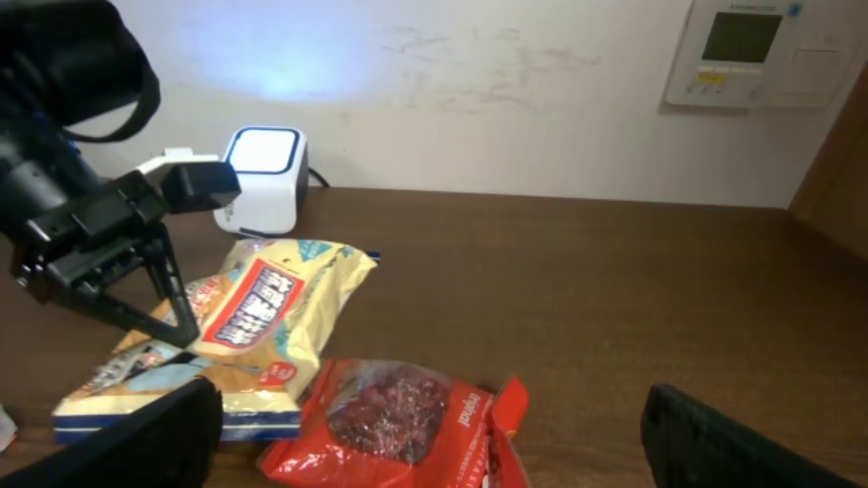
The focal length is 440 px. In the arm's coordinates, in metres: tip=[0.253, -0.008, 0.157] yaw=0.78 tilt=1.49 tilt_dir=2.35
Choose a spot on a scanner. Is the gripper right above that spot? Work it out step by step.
Scanner: at (265, 178)
Spot straight below the gripper: below the image
Gap right in the image ~ -0.177 m
Gap up in the image ~ 0.382 m
Image right, in the arm's axes = (cos(yaw), sin(yaw)) = (cos(0.78), sin(0.78)) = (0.711, 0.703)
Image up, in the arm's axes = (-sin(yaw), cos(yaw)) = (-0.703, 0.711)
Move = gap right * image right + gap up * image up = -0.177 * (0.711, 0.703) + 0.382 * (-0.703, 0.711) = (-0.394, 0.147) m
Target = tip + move = (0.253, -0.008) + (-0.394, 0.147) = (-0.141, 0.139) m
Length of the move = sqrt((-0.394)**2 + 0.147**2) = 0.421 m
Lined up (within 0.02 m)? 0.421 >= 0.02, so no
